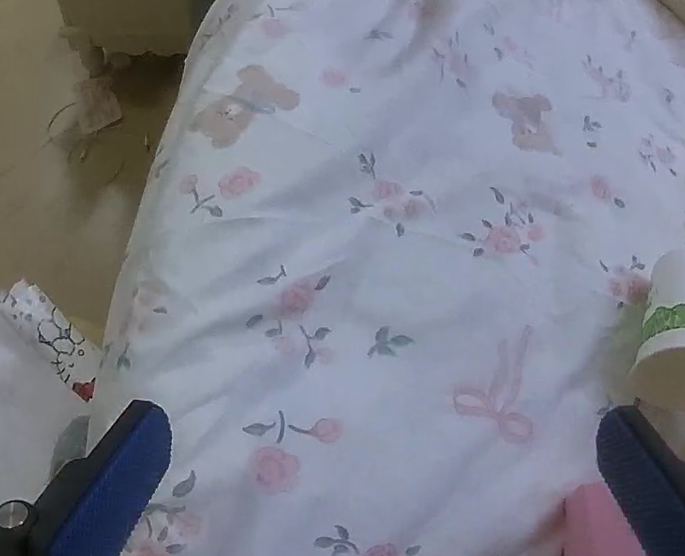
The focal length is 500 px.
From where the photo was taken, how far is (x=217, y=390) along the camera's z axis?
8.23 inches

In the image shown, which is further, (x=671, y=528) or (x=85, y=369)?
(x=85, y=369)

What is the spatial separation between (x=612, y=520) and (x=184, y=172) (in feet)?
0.93

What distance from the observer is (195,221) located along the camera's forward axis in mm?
245

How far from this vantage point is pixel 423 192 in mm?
291

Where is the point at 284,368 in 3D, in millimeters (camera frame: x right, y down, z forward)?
(-27, 41, 228)

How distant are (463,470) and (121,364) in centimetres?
16.8

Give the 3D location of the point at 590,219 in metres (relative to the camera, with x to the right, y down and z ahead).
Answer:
(0.165, -0.039, 0.306)

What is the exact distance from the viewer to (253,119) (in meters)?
0.28

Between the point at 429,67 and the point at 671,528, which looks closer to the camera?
the point at 671,528

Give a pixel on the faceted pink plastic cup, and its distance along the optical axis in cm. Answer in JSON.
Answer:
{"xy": [590, 545], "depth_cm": 18.5}

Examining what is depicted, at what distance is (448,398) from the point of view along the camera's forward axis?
24.1cm

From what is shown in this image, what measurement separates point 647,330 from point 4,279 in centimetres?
90.2

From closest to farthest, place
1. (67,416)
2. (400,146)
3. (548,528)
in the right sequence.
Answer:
(548,528)
(400,146)
(67,416)

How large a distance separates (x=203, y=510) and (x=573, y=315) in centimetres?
22.4

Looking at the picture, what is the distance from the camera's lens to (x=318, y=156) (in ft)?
0.90

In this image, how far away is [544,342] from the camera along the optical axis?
263mm

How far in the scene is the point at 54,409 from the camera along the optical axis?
0.51 meters

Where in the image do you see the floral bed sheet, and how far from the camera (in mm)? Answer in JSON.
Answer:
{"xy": [380, 229], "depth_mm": 275}
